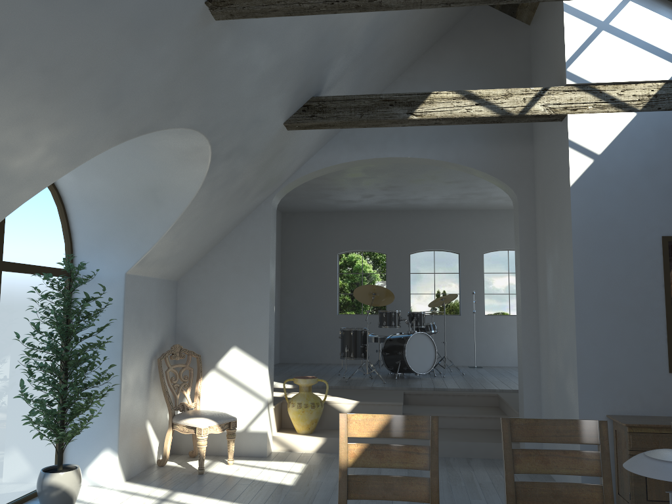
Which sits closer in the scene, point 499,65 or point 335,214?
point 499,65

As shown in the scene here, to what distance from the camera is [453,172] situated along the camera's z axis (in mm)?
8200

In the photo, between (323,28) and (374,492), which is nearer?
(374,492)

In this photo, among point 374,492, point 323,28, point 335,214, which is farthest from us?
point 335,214

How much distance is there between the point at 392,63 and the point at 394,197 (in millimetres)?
4364

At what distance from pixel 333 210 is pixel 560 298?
6.76m

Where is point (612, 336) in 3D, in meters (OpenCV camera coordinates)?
(2.14, 0.66, 4.50)

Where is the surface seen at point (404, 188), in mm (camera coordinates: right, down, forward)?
(1085, -1012, 9209)

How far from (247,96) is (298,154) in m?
1.74

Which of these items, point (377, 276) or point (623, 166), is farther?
point (377, 276)

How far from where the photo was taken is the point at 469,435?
6.34m

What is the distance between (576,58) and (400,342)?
5041 mm

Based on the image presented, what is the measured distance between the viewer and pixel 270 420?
20.2ft

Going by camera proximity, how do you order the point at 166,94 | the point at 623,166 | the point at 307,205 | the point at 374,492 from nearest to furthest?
1. the point at 374,492
2. the point at 166,94
3. the point at 623,166
4. the point at 307,205

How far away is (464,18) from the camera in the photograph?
20.4ft

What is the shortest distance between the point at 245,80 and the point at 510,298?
8245mm

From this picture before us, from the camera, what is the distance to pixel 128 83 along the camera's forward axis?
3.14 meters

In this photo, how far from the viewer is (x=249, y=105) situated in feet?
14.2

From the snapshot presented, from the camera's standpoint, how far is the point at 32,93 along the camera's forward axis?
270 cm

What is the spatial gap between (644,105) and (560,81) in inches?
27.3

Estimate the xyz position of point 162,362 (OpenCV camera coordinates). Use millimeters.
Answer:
(-1754, 1117, 5881)

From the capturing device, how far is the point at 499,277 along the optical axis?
11.0 m

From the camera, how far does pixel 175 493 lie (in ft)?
15.6
